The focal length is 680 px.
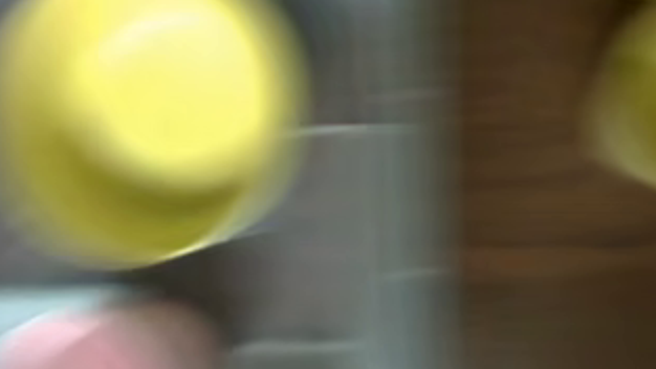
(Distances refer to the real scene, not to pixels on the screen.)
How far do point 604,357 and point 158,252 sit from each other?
0.21 meters

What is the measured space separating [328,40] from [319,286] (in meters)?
0.12

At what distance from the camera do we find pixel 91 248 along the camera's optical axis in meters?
0.28

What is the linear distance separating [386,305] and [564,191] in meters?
0.10

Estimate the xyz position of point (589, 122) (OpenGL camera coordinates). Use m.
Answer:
(0.122, 0.029, -0.313)

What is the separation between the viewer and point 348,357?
32.8 centimetres

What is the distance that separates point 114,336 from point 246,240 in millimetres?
80

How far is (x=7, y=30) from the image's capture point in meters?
0.35

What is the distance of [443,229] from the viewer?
32.2cm

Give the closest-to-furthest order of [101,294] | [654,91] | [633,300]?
1. [654,91]
2. [633,300]
3. [101,294]

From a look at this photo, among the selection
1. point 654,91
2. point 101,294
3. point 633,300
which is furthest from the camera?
point 101,294

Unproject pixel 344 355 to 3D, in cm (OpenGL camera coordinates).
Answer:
(0.9, -8.4, -32.8)

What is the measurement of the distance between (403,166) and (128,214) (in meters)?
0.13

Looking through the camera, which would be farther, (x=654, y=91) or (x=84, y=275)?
(x=84, y=275)

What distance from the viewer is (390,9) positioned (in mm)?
326

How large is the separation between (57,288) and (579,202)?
0.855 ft

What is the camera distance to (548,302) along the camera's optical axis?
0.32 metres

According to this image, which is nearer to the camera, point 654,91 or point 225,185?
point 654,91

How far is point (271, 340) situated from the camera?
13.11 inches

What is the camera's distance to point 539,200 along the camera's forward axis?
31.6 cm

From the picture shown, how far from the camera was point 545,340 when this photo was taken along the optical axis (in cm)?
31.5

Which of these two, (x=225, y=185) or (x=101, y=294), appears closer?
(x=225, y=185)

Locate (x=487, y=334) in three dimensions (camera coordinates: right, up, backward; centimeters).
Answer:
(7.7, -7.2, -31.9)
